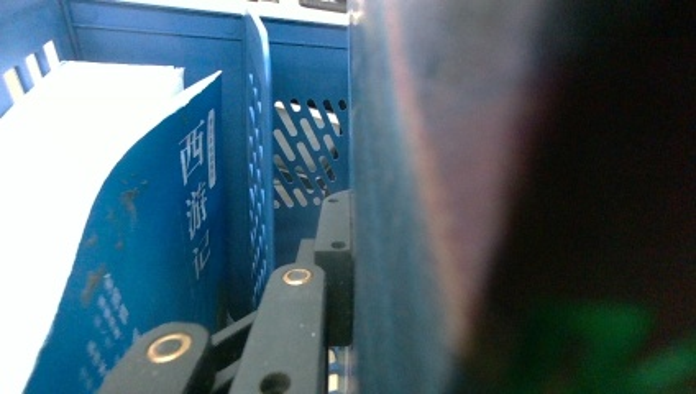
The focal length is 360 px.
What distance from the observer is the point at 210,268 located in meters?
0.221

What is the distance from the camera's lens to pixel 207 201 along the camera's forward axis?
198 millimetres

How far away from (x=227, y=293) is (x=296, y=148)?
12.3cm

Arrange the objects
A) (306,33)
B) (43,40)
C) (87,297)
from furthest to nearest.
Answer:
(306,33) → (43,40) → (87,297)

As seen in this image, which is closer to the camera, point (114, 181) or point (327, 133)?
point (114, 181)

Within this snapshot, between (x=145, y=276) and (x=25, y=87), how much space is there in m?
0.086

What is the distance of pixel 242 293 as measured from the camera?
0.928ft

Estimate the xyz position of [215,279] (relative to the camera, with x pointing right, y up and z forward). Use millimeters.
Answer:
(-88, -55, 235)

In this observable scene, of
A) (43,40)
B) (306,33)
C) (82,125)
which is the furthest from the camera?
(306,33)

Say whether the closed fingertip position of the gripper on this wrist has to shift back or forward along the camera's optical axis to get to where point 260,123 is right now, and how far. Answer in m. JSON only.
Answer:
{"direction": "forward", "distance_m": 0.046}

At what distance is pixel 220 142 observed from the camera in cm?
20.7

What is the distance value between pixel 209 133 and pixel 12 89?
0.250ft

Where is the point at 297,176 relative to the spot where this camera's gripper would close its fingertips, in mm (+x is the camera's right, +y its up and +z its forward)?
(-47, 23, 148)

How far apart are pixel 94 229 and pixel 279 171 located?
170 mm

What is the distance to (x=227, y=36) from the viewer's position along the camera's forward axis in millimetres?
197

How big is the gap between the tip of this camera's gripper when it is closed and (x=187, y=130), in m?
0.098

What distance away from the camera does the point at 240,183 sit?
0.240 metres

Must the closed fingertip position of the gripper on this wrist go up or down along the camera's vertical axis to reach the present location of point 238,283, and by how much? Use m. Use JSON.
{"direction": "down", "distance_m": 0.060}

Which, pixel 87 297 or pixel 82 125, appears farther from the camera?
pixel 82 125

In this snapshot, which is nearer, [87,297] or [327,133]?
[87,297]

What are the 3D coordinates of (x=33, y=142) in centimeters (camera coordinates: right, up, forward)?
(-10.0, 1.8, 11.2)

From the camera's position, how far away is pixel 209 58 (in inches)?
7.80

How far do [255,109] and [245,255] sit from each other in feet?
0.438

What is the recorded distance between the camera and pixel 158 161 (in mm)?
132

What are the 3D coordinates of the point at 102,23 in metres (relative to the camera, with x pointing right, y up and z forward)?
(-0.121, 0.085, 0.173)

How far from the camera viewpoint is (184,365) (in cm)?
5.5

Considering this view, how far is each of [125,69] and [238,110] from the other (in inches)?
2.52
